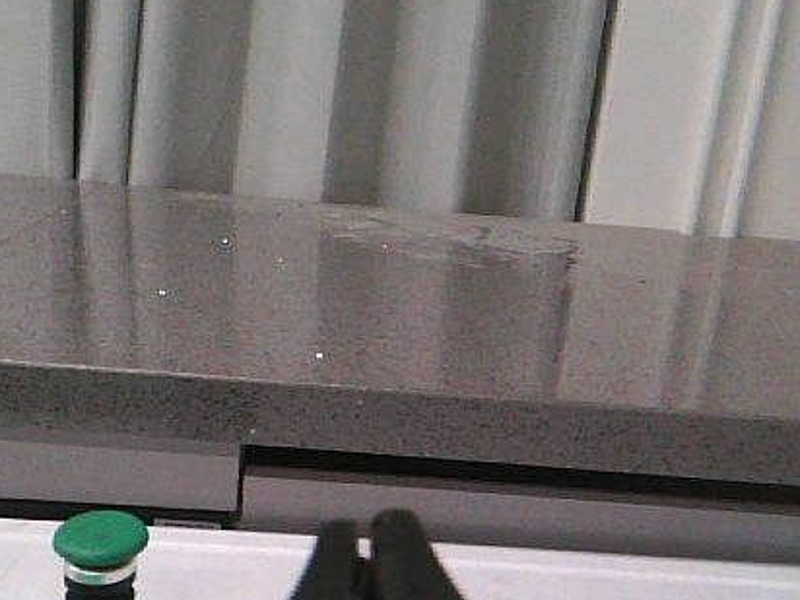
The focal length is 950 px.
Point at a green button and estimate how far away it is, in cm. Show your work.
Pixel: (96, 538)
Opposite edges: (55, 539), (146, 539)
Apparent span = 146 - 55 = 91 px
Actual span: about 3.6 cm
Depth = focal length * actual span / apparent span = 950 * 3.6 / 91 = 37.6 cm
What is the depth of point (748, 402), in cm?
56.5
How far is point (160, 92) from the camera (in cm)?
109.3
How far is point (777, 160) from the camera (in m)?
1.129
